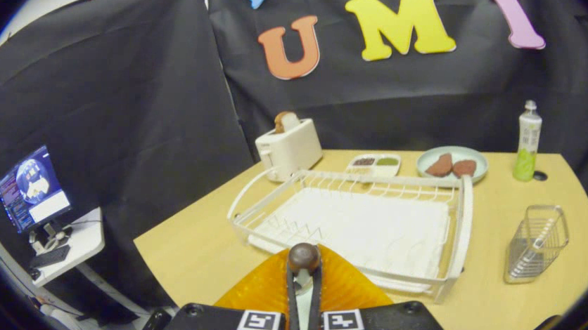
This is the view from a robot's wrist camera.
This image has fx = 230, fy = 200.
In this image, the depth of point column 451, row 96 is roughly 24 inches.
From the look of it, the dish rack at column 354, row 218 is 17 inches from the camera.
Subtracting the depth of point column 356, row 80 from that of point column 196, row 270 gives -17 inches.
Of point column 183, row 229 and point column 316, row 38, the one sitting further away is point column 316, row 38.
